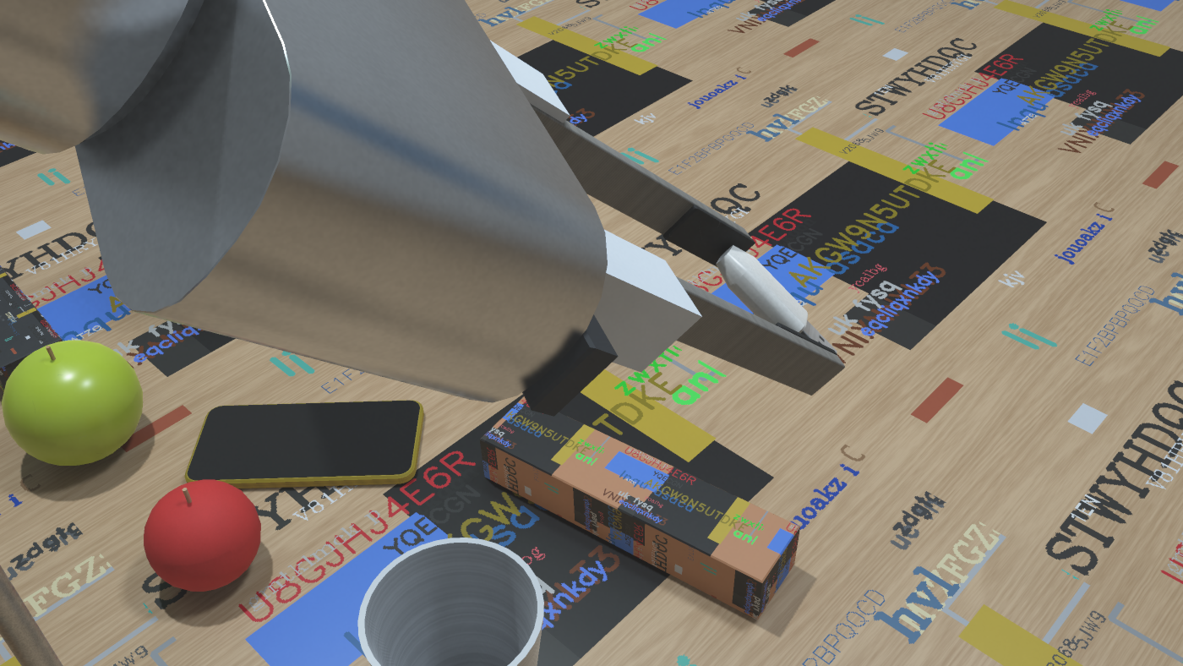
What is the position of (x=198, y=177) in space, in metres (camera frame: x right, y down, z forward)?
(-0.041, -0.016, 0.112)

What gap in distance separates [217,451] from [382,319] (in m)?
0.61

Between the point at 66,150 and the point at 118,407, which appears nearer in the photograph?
the point at 118,407

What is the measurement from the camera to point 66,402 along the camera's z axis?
648 mm

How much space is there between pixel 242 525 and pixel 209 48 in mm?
523

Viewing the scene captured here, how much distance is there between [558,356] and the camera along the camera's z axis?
144 millimetres

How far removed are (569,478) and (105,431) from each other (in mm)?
291

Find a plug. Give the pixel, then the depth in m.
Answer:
[765,293], 0.257 m

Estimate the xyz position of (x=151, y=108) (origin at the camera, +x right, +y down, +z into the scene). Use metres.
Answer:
(-0.050, -0.026, 0.122)

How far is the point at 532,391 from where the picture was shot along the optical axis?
0.15 metres

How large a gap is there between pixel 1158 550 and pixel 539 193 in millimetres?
607

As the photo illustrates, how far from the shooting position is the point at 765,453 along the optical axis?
27.07 inches

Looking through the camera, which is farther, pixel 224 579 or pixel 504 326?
pixel 224 579

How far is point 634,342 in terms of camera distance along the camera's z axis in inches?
7.18

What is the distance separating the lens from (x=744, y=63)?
1.09 metres

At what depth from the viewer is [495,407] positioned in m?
0.73

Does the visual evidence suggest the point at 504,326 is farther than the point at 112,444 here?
No

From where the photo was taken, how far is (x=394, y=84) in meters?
0.12
